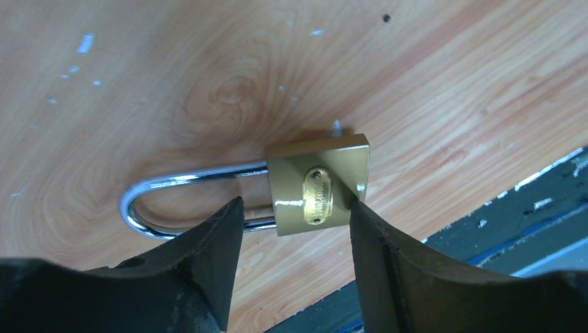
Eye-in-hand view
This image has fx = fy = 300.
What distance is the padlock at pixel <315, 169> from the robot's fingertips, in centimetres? about 2.8 centimetres
